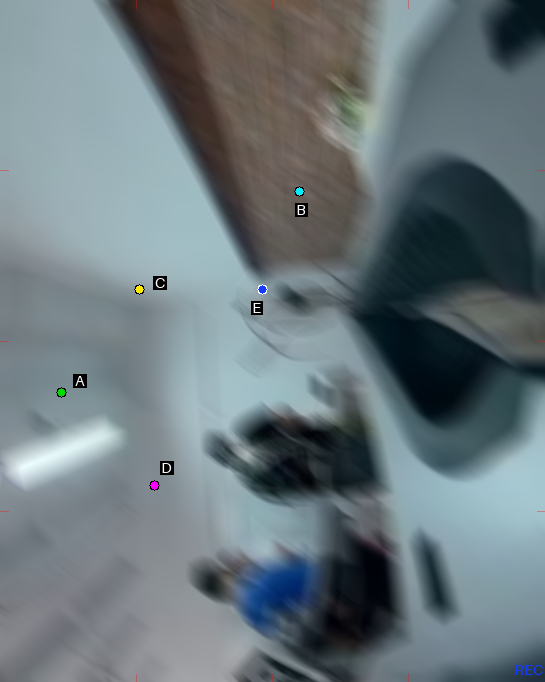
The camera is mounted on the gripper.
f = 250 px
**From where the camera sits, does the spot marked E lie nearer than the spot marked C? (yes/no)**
no

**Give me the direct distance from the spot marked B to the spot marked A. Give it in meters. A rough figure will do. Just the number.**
2.6

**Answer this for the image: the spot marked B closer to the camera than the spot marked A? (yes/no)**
yes

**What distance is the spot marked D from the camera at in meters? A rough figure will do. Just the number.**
3.1

